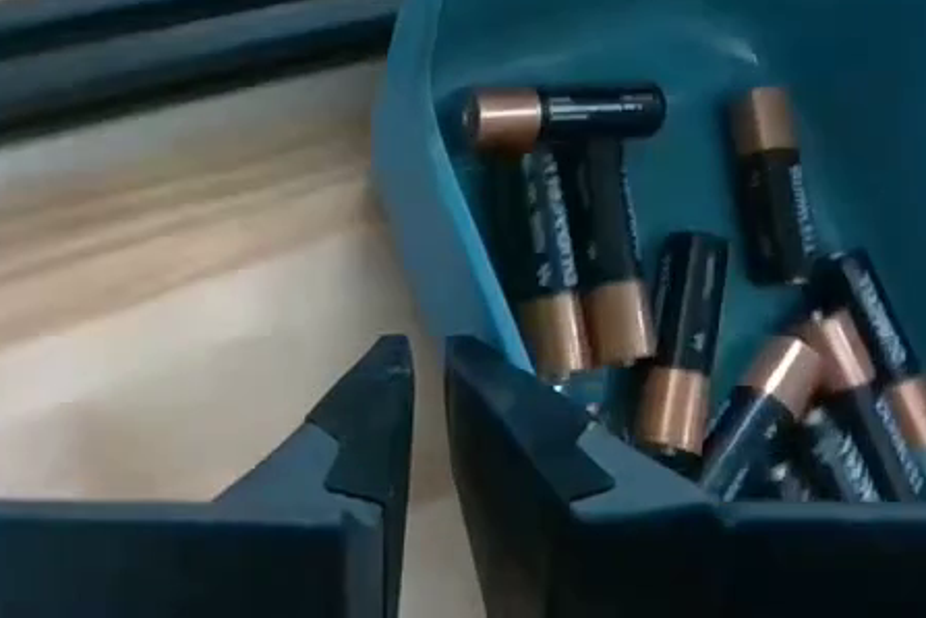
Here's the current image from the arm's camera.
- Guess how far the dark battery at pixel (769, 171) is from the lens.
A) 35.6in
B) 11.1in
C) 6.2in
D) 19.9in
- C) 6.2in
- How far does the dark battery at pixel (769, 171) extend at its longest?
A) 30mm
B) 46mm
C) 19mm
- B) 46mm
